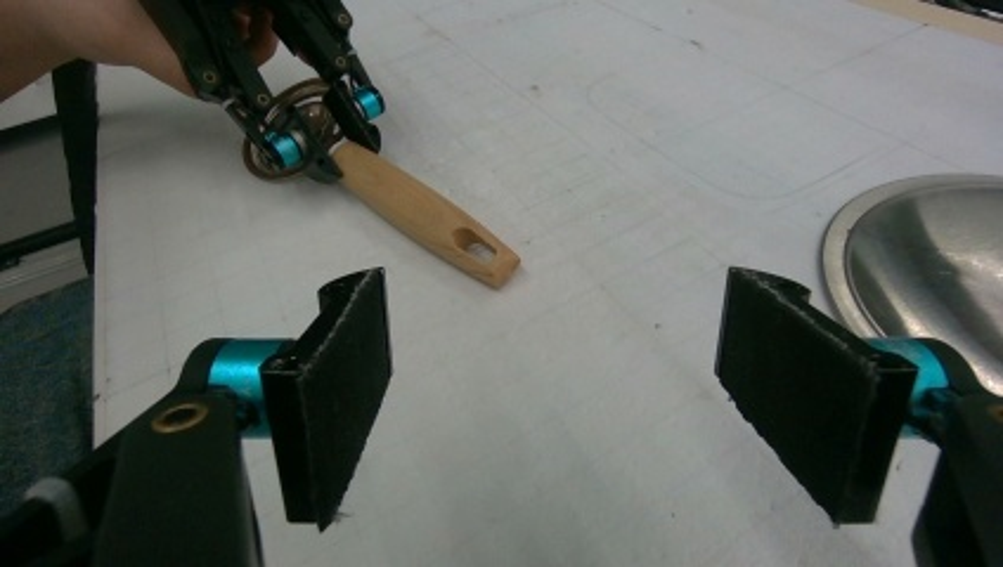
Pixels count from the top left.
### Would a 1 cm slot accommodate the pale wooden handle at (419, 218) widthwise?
No.

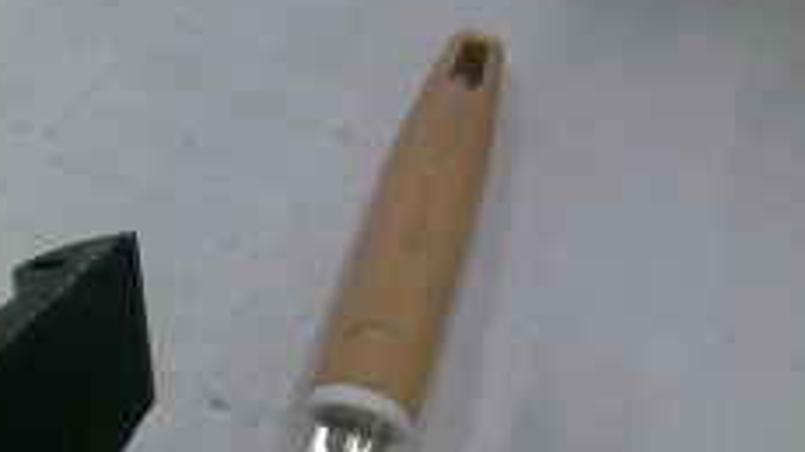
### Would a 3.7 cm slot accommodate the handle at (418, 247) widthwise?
Yes.

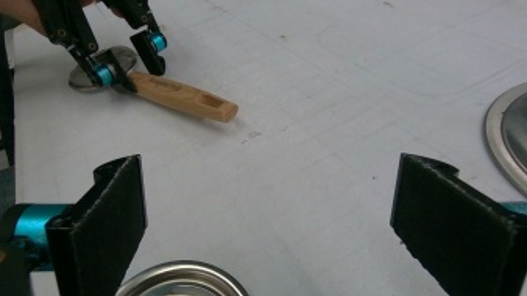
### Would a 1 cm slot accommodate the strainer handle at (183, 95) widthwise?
No.

